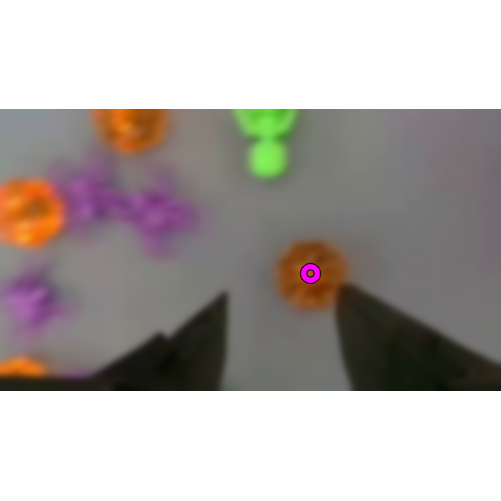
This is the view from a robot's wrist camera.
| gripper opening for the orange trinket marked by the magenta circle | 2.3cm. |
